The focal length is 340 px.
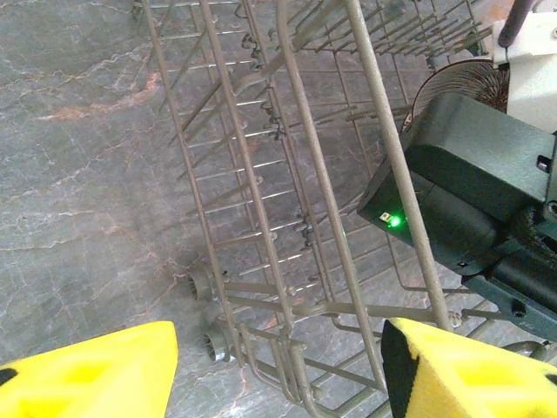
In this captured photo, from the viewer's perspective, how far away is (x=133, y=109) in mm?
308

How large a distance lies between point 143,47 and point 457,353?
1.155 ft

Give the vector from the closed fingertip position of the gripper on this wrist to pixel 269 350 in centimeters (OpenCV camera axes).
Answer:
(-0.6, 10.2, 23.9)

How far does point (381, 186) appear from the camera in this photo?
0.151 meters

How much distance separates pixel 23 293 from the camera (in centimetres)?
24.5

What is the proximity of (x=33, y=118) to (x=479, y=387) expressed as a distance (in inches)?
12.74

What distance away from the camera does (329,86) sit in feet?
1.441

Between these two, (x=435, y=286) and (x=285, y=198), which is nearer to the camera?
(x=435, y=286)

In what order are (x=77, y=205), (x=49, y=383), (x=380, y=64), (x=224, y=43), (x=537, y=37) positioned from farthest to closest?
1. (x=380, y=64)
2. (x=224, y=43)
3. (x=77, y=205)
4. (x=537, y=37)
5. (x=49, y=383)

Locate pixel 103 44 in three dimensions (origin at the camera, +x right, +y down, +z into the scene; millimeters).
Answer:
(-154, -148, 304)

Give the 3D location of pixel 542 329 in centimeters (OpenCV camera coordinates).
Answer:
(12.7, 5.7, 16.0)

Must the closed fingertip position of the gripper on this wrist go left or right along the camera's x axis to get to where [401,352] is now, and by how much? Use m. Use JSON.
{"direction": "right", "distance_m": 0.028}

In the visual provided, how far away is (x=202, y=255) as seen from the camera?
0.316 m

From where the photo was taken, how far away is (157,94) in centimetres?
32.2

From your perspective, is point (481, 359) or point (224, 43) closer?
point (481, 359)

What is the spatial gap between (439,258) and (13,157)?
298 mm

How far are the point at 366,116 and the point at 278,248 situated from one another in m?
0.228

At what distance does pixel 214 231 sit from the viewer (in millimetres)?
327

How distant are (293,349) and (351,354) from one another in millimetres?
243

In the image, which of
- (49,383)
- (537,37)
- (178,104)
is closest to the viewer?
(49,383)

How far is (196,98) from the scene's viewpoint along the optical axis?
34.1cm

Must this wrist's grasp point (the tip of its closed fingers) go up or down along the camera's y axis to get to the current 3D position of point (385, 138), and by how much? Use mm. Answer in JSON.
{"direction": "up", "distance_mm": 58}

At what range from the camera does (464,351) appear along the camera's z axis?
0.231 ft

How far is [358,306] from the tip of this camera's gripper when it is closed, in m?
0.055

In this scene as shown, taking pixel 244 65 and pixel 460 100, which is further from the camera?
pixel 244 65

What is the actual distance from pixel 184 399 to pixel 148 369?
0.813 feet

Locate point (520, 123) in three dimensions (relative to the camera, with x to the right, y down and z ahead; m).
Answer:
(0.099, -0.035, 0.135)
